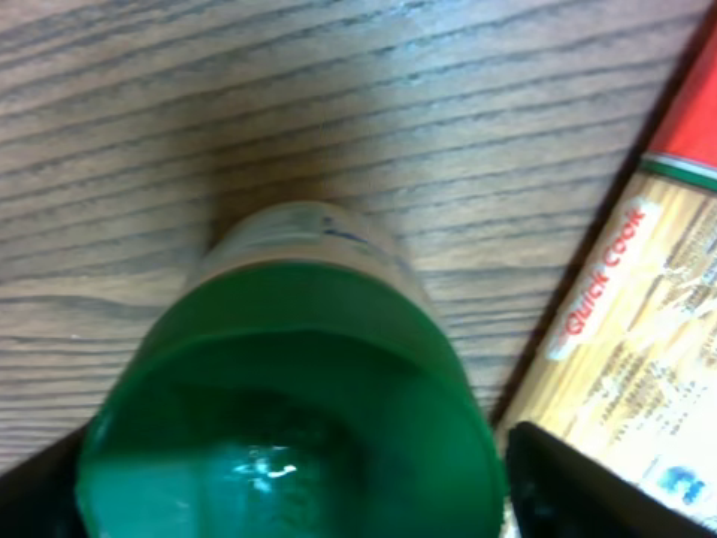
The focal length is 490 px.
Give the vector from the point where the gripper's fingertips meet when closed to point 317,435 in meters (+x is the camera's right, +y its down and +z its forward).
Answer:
(0.003, -0.011, -0.027)

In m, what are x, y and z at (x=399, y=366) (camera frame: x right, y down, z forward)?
(0.005, 0.013, 0.065)

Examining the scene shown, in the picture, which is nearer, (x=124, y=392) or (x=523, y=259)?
(x=124, y=392)

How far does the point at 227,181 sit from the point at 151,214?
0.084ft

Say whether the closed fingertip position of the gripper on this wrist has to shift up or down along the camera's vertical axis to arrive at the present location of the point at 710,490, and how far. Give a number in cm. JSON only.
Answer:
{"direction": "down", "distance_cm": 2.5}

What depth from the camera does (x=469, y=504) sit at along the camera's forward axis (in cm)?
7.1

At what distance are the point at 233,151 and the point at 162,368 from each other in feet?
0.289

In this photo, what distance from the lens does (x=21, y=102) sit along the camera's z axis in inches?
5.03

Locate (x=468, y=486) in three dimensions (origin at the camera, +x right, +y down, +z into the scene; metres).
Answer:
(0.016, 0.031, 0.071)

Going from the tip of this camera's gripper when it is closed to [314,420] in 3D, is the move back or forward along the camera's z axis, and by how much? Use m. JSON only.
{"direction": "back", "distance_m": 0.028}

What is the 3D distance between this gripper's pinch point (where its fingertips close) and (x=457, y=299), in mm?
77

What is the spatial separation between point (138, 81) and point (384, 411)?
0.375ft

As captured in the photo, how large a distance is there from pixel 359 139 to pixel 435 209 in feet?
0.100

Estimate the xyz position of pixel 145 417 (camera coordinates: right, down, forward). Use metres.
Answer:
(-0.029, 0.021, 0.064)

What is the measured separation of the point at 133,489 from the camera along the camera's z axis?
6.7 cm

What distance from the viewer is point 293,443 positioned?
0.222 ft

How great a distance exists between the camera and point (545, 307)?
0.520ft

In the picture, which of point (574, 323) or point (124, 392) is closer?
point (124, 392)

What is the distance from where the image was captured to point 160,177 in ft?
0.451

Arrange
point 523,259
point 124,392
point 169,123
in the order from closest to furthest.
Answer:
point 124,392 < point 169,123 < point 523,259

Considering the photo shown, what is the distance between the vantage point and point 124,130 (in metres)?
0.132

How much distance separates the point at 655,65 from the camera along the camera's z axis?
137mm

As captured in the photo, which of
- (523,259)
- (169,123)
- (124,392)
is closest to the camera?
(124,392)

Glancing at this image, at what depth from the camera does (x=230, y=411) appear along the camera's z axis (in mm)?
65

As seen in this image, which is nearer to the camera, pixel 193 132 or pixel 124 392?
pixel 124 392
